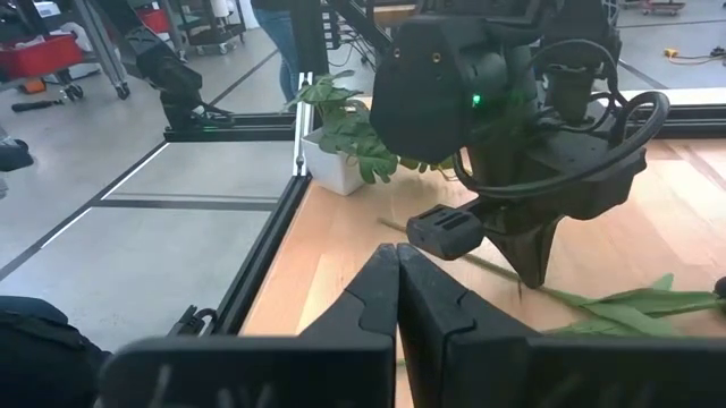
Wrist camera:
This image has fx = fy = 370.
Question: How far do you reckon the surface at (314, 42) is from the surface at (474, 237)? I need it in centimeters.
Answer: I'd say 38.1 centimeters.

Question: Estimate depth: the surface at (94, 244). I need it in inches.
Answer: Its depth is about 67.3 inches.

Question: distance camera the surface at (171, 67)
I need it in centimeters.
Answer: 57.1 centimeters.

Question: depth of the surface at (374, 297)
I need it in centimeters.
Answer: Approximately 7.1 centimeters.

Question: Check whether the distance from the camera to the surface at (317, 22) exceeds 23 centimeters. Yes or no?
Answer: yes

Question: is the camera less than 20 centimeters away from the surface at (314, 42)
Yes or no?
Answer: no

